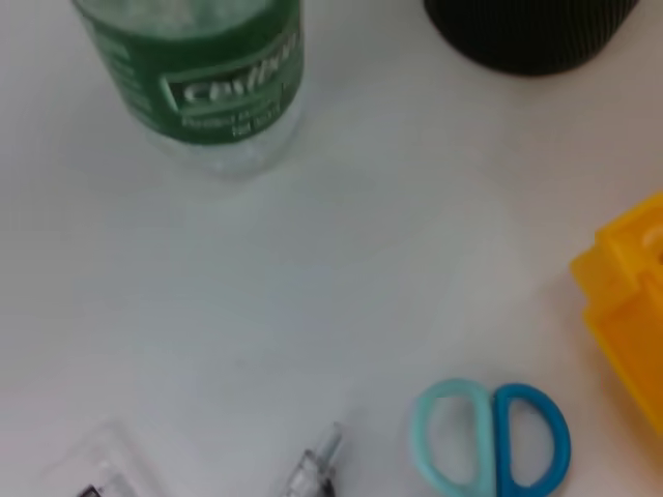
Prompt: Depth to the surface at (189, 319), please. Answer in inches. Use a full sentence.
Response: From where the picture was taken, the surface at (189, 319) is about 8.2 inches away.

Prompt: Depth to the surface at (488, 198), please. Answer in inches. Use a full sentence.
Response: From where the picture was taken, the surface at (488, 198) is about 8.9 inches away.

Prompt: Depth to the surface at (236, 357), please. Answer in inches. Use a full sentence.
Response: From where the picture was taken, the surface at (236, 357) is about 8.1 inches away.

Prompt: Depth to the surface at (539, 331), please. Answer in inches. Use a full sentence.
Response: From where the picture was taken, the surface at (539, 331) is about 8.4 inches away.

